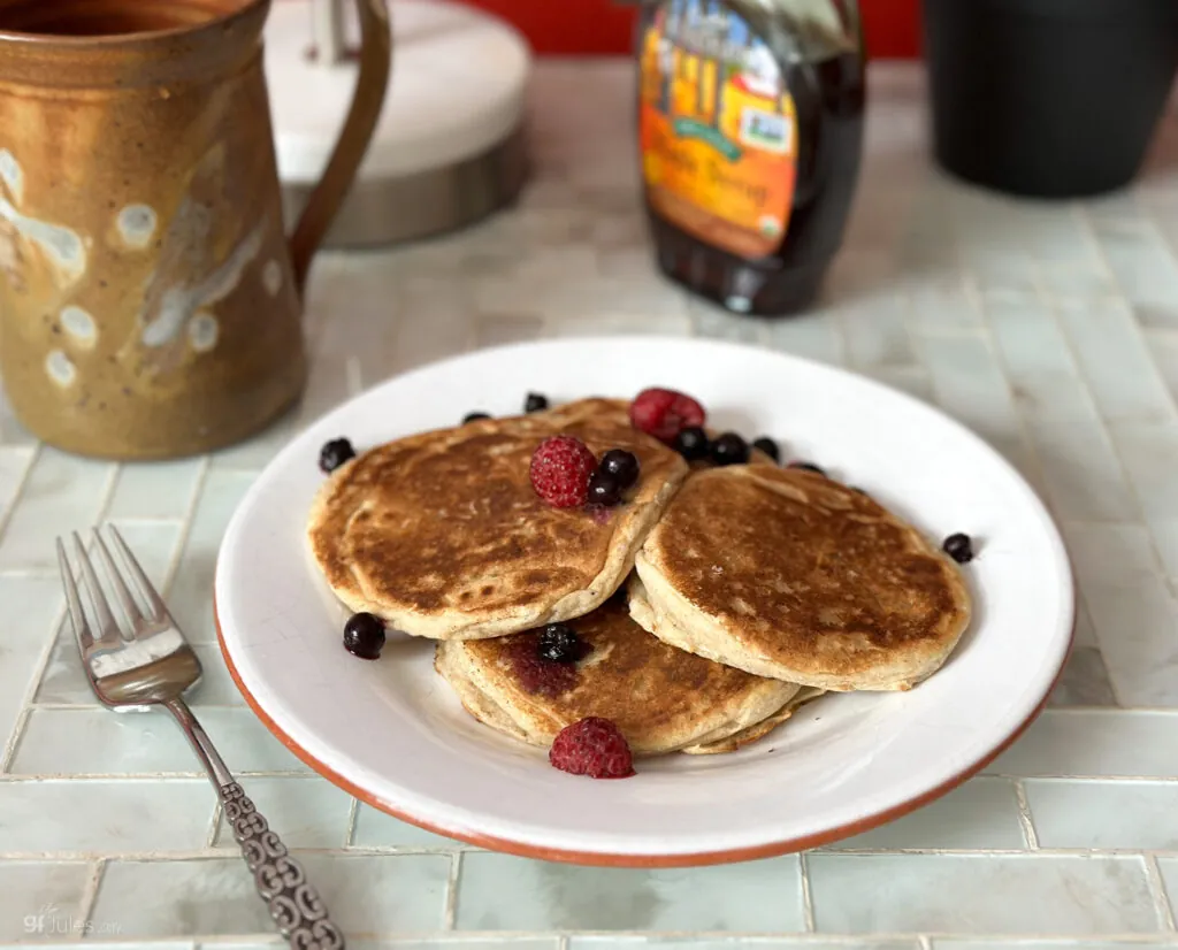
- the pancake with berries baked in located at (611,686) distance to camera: 53.9 centimetres
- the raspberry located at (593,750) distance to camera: 51.2 centimetres
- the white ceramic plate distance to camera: 51.3 centimetres
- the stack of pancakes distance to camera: 56.2 centimetres
